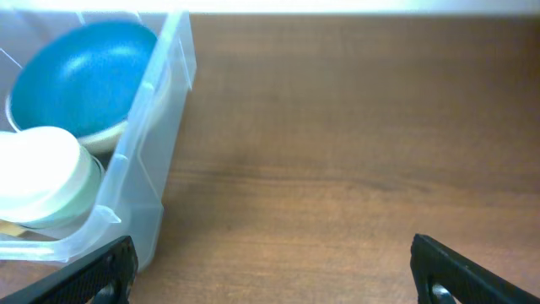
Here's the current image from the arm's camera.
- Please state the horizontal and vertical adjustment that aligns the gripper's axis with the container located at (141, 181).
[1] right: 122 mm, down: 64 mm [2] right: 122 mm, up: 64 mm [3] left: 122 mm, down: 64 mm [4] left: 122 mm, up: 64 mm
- 3
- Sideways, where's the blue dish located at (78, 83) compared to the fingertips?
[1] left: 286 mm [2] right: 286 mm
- 1
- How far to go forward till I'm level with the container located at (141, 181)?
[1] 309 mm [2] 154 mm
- 2
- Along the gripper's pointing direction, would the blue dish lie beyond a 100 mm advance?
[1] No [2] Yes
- 2
